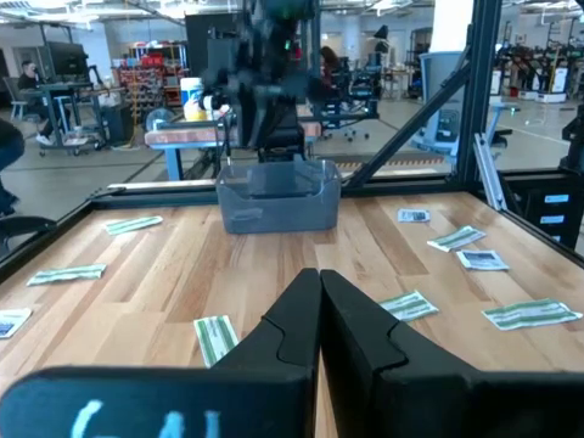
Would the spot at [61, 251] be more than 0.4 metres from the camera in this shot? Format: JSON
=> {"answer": true}
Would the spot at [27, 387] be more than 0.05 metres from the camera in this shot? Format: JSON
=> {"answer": false}
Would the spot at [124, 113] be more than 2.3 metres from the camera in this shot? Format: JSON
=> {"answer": true}
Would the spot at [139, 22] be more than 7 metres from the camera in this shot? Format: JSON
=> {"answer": false}
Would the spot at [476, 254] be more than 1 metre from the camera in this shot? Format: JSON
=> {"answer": false}
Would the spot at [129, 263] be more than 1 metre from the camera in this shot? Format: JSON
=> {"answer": false}
